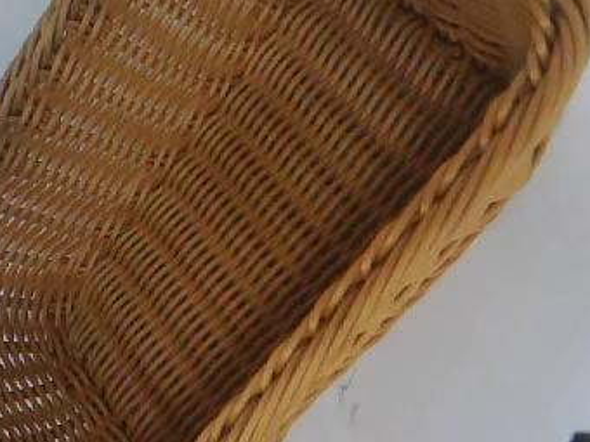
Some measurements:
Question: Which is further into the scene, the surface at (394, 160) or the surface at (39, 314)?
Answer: The surface at (39, 314)

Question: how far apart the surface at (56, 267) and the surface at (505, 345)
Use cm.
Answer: 20 cm

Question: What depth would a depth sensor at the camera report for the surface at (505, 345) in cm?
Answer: 30 cm

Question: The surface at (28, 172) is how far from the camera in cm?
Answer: 36 cm

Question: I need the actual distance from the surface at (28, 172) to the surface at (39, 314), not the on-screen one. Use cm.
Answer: 7 cm

